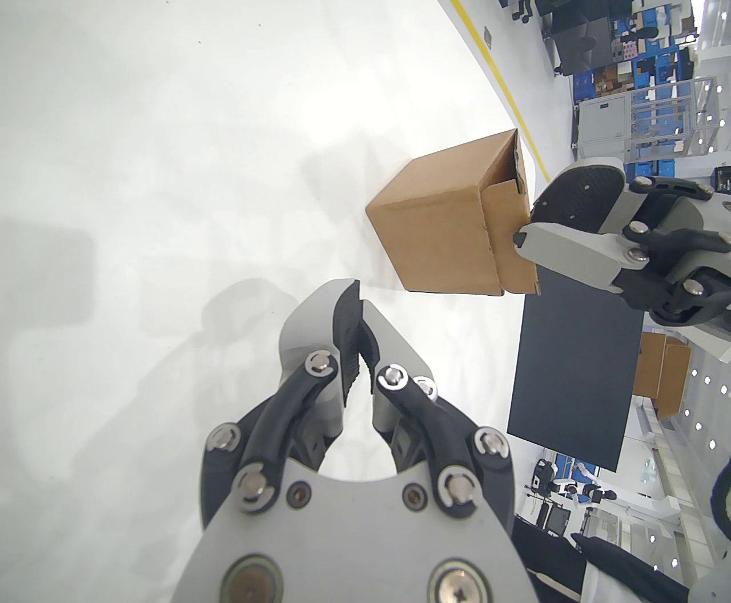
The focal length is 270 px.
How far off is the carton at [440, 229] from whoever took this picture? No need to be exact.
The camera is 17cm from the carton at [440, 229].

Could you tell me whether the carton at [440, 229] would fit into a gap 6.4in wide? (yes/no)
Yes.

